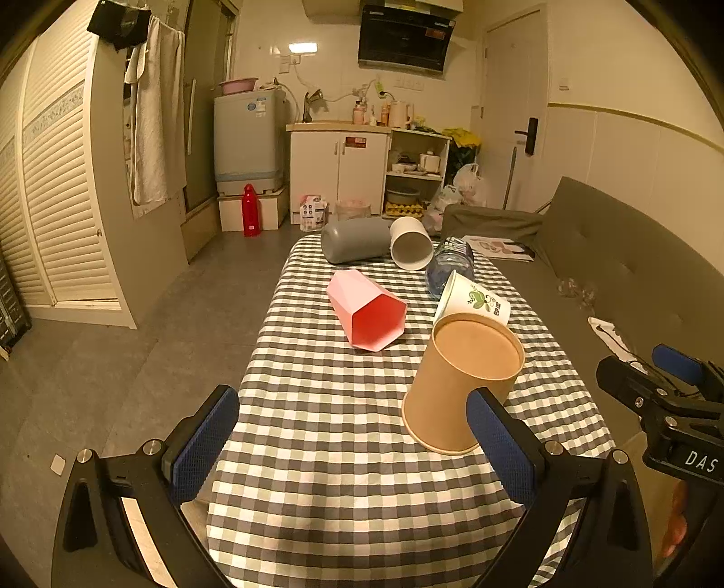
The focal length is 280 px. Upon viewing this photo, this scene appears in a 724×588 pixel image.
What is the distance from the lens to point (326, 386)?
25.3cm

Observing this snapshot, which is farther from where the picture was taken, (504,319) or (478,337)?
(504,319)

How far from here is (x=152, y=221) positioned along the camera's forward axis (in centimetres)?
105.7

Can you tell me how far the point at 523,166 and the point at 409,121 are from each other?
95.5cm

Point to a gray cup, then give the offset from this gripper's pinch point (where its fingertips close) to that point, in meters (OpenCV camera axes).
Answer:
(355, 239), offset (0.007, -0.145, 0.302)

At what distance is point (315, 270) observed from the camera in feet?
1.435

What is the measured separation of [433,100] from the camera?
1828mm

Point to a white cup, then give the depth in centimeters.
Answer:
(410, 248), 47.1 centimeters

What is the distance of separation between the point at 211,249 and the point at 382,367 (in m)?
1.778

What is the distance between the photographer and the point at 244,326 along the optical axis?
109.4 centimetres

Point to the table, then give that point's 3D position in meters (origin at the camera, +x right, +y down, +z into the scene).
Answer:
(326, 452), at (-0.019, 0.111, 0.196)

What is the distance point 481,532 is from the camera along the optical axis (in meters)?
0.135

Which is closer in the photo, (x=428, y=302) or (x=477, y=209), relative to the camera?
(x=428, y=302)

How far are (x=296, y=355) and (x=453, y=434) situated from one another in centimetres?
17.2

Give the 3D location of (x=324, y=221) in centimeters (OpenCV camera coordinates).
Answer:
(-20.4, -66.0, 201.9)

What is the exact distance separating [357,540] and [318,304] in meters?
0.278

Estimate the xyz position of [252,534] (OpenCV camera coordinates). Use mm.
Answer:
(-66, 152, 133)

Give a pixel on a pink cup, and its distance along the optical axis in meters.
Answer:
[367,312], 0.267 meters

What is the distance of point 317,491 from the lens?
169 millimetres

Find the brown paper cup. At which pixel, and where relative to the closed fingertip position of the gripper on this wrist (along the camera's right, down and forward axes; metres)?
(462, 384), offset (0.071, 0.013, 0.034)

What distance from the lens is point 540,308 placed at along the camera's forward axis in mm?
763
